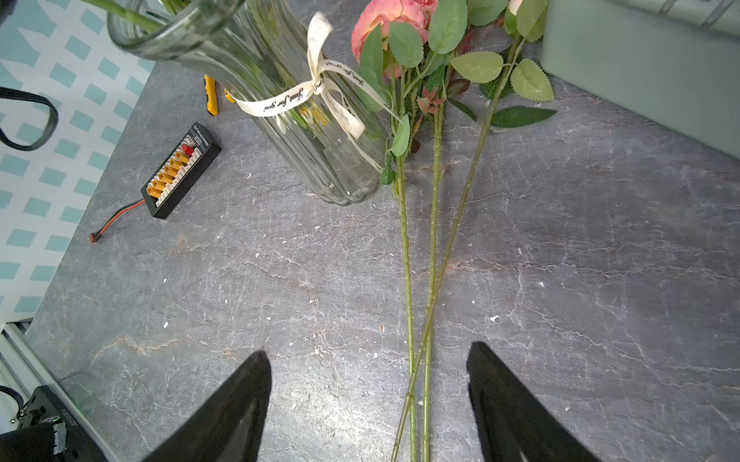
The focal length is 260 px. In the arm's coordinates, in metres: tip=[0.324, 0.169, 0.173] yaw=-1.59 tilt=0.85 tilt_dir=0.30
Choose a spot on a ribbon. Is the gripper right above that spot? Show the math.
Ribbon: at (266, 108)
Spot straight below the gripper: (419, 342)
Offset right in the image ≈ -0.073 m
Offset up in the image ≈ 0.138 m
Image right, in the arm's axes = (cos(yaw), sin(yaw)) = (cos(-1.59), sin(-1.59)) = (-0.019, -1.000)
Image up, in the arm's axes = (-sin(yaw), cos(yaw)) = (1.000, -0.019)
Move = offset right × image right + offset up × image up = -0.073 × (-0.019, -1.000) + 0.138 × (1.000, -0.019) = (0.139, 0.070) m
New position = tip + move = (0.324, 0.169) + (0.139, 0.070) = (0.463, 0.239) m
Length of the move = √(0.139² + 0.070²) = 0.156 m
Lined up (within 0.02 m)? 0.156 ≥ 0.02, so no
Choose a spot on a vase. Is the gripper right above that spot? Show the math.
Vase: at (240, 41)
Spot straight below the gripper: (419, 342)
Offset right in the image ≈ -0.058 m
Offset up in the image ≈ 0.141 m
Image right, in the arm's axes = (cos(yaw), sin(yaw)) = (cos(-1.59), sin(-1.59)) = (-0.019, -1.000)
Image up, in the arm's axes = (-sin(yaw), cos(yaw)) = (1.000, -0.019)
Move = offset right × image right + offset up × image up = -0.058 × (-0.019, -1.000) + 0.141 × (1.000, -0.019) = (0.142, 0.055) m
New position = tip + move = (0.324, 0.169) + (0.142, 0.055) = (0.466, 0.224) m
Length of the move = √(0.142² + 0.055²) = 0.152 m
Lined up (within 0.02 m)? 0.152 ≥ 0.02, so no
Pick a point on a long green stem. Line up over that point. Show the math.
Long green stem: at (517, 42)
Spot straight below the gripper: (419, 342)
Offset right in the image ≈ 0.117 m
Offset up in the image ≈ 0.270 m
Image right, in the arm's axes = (cos(yaw), sin(yaw)) = (cos(-1.59), sin(-1.59)) = (-0.019, -1.000)
Image up, in the arm's axes = (-sin(yaw), cos(yaw)) = (1.000, -0.019)
Move = offset right × image right + offset up × image up = 0.117 × (-0.019, -1.000) + 0.270 × (1.000, -0.019) = (0.268, -0.122) m
New position = tip + move = (0.324, 0.169) + (0.268, -0.122) = (0.592, 0.047) m
Length of the move = √(0.268² + (-0.122)²) = 0.294 m
Lined up before moving (within 0.02 m)? 0.294 ≥ 0.02, so no
